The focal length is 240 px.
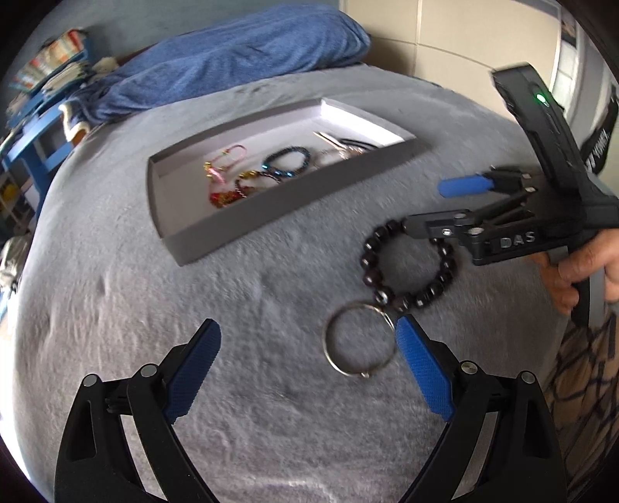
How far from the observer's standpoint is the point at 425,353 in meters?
0.08

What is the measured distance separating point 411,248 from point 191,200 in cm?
22.0

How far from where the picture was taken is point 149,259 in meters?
0.18

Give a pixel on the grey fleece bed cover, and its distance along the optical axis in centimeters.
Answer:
(271, 426), 10.6 centimeters

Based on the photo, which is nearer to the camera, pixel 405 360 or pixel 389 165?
pixel 405 360

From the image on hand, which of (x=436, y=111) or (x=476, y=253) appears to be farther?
(x=436, y=111)

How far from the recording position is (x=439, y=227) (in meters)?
0.14

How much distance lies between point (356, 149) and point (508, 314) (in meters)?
0.25

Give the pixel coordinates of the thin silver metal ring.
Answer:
(358, 341)

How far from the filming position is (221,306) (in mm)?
156

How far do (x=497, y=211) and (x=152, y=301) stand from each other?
0.813 ft

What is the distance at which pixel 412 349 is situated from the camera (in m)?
0.09

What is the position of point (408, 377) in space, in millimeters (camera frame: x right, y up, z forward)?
(58, -71, 118)

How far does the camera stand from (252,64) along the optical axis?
0.70m

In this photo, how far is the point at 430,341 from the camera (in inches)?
3.31

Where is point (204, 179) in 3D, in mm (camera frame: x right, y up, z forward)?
(-124, 90, 253)

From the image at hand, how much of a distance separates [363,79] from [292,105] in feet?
1.74

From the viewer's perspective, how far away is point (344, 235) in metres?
0.19

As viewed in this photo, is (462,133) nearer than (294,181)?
No
